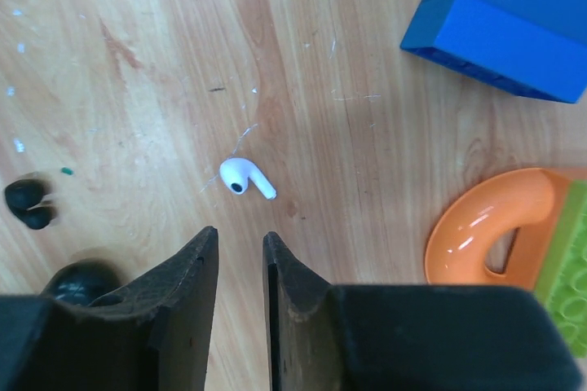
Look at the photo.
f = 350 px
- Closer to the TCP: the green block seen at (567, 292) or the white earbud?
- The white earbud
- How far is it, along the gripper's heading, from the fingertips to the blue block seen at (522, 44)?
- 4.2 centimeters
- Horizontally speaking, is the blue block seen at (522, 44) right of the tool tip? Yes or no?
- Yes
